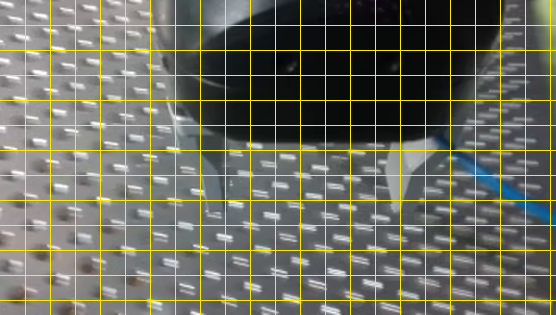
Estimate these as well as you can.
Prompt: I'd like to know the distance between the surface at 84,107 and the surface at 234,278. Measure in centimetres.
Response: 12.1 centimetres.

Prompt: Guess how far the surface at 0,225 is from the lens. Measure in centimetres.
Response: 20.4 centimetres.

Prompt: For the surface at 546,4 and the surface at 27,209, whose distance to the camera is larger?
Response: The surface at 546,4.

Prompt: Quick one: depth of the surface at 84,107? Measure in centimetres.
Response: 25.1 centimetres.

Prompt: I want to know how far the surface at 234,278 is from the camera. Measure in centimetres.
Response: 21.7 centimetres.

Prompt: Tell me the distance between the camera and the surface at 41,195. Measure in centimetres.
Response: 21.6 centimetres.

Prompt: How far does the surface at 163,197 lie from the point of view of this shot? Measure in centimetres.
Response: 23.2 centimetres.

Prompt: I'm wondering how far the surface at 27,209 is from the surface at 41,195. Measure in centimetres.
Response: 0.9 centimetres.

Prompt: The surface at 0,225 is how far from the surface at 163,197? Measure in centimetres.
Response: 7.1 centimetres.

